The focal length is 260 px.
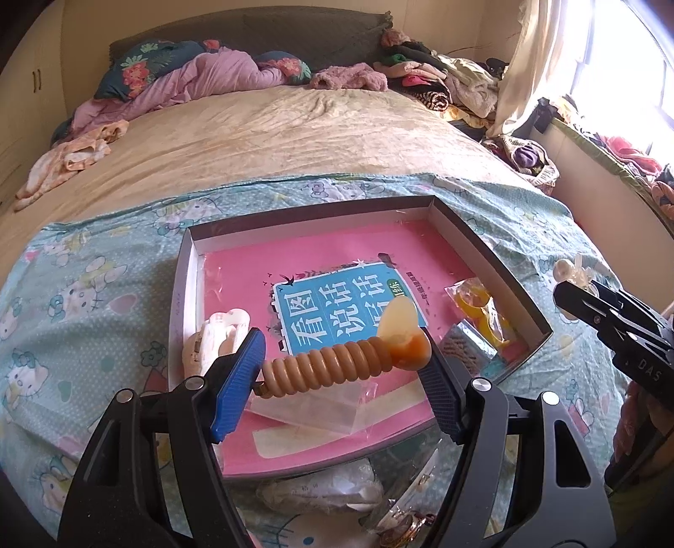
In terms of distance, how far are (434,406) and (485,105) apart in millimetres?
1782

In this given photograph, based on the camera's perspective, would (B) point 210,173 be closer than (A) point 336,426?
No

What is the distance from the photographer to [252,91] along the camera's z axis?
0.99 meters

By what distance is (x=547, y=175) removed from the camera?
104.0 cm

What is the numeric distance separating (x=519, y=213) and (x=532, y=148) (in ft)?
4.14

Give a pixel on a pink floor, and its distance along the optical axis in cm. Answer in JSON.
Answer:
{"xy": [449, 263], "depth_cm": 27.4}

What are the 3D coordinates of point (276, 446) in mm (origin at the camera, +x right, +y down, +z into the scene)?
(-39, 116, 137)

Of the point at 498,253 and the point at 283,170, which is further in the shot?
the point at 283,170

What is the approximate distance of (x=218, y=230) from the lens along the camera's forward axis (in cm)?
24.3

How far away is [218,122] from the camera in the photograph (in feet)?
2.00

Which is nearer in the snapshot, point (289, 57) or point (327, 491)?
point (327, 491)

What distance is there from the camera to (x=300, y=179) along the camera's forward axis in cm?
36.6

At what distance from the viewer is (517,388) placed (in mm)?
176

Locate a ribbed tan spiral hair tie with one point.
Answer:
(333, 363)

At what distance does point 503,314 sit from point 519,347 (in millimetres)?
42

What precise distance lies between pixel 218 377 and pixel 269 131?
586 mm

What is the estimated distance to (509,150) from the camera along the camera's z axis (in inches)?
45.23

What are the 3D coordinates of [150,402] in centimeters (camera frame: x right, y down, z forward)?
(-6.2, 4.5, 6.2)

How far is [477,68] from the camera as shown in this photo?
1.21m
